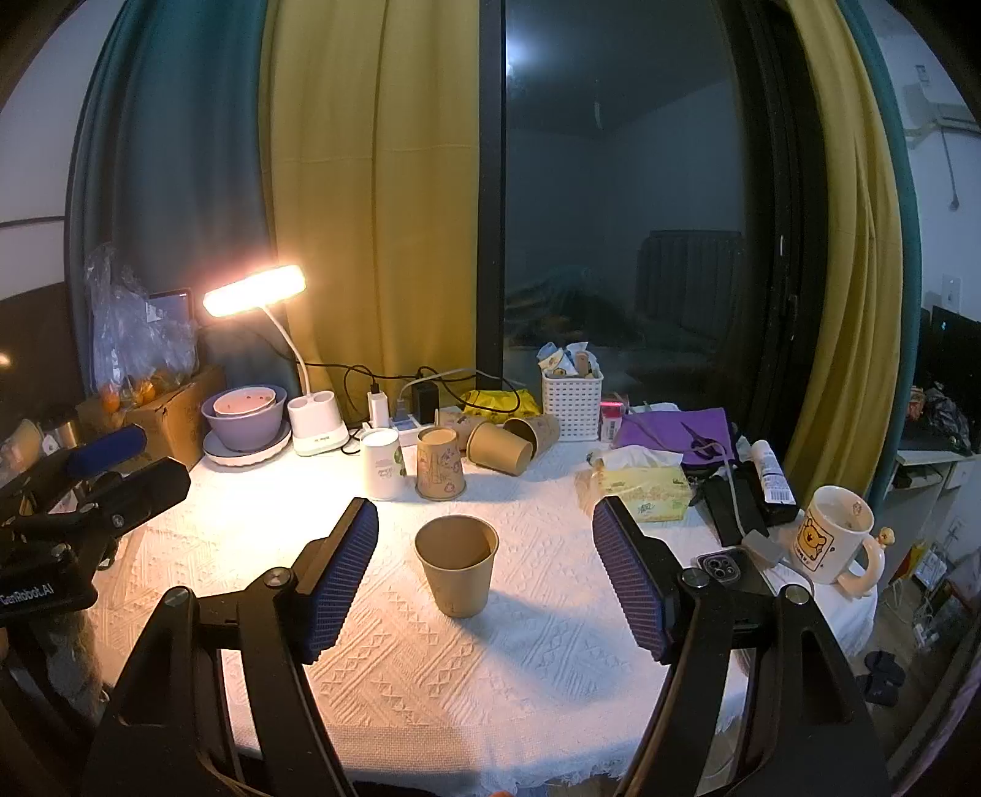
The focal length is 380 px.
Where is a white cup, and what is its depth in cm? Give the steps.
Position in the image: (383, 463)
Edge pixels: (378, 429), (388, 499)
Apparent size = √((388 − 378)² + (499 − 429)²) = 71 px
Physical size ≈ 9.7 cm
Depth = focal length × physical size / apparent size = 380 × 9.7 / 71 = 51.9 cm
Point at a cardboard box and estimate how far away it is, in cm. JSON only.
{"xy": [171, 422], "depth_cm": 44.7}
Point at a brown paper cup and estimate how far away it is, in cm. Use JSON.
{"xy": [454, 546], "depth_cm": 34.2}
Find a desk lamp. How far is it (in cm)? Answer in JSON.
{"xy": [318, 427], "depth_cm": 62.7}
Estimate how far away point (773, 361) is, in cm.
82.6
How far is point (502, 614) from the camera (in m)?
0.321
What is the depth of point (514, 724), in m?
0.210
